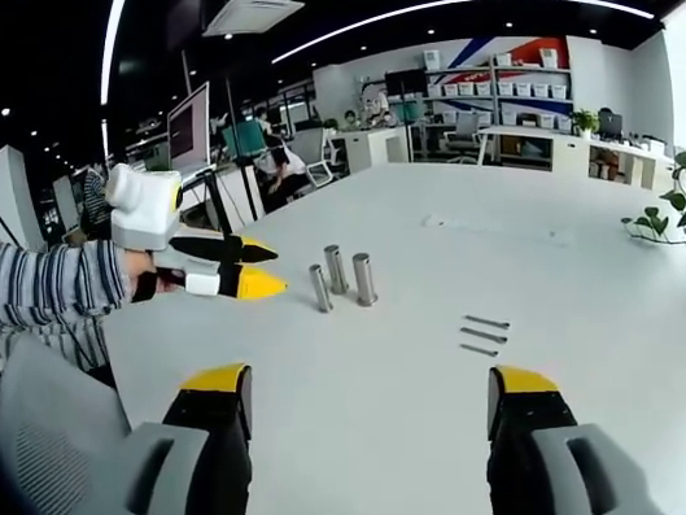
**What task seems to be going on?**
Handling small metal parts with grippers

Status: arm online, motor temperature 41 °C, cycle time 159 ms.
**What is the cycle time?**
The cycle time is 159 ms.

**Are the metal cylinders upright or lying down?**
Upright

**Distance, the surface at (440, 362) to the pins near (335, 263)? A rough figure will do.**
approximately 178 mm

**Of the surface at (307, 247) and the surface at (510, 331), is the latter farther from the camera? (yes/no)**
no

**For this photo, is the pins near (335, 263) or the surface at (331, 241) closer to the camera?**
the pins near (335, 263)

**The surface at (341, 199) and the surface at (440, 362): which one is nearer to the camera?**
the surface at (440, 362)

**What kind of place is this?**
An open-plan office

